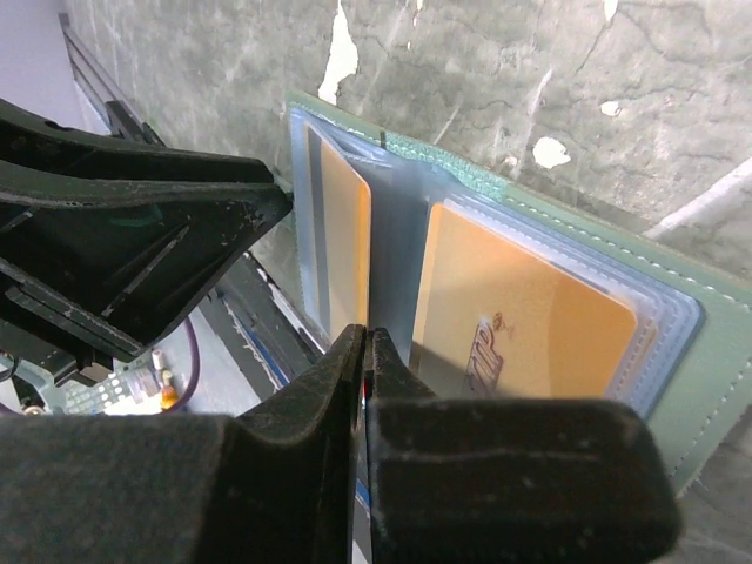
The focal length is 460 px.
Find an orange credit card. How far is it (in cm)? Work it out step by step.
Location: (510, 326)
Edge pixels: (419, 289), (607, 383)
Span in the image = √((607 − 419)² + (383 − 289)²) = 210 px
Physical span ≈ 5.1 cm
Depth = focal length × physical span ÷ span in the image = 460 × 5.1 ÷ 210 = 11.2 cm
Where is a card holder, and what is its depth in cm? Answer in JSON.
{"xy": [700, 396], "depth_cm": 8.1}
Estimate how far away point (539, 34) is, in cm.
9.3
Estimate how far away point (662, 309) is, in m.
0.08
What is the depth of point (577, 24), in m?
0.09
